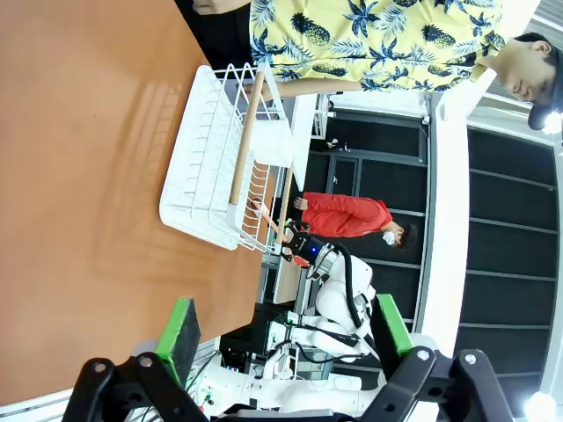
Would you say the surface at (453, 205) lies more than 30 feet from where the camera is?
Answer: No.
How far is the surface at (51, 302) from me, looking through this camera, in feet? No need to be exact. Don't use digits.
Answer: One foot.
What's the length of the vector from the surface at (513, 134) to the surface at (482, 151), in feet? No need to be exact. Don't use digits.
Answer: Two feet.
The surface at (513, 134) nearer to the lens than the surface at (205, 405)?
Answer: No.
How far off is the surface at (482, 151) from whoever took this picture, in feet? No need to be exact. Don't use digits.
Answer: Twelve feet.
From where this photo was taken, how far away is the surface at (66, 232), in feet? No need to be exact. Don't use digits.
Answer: One foot.
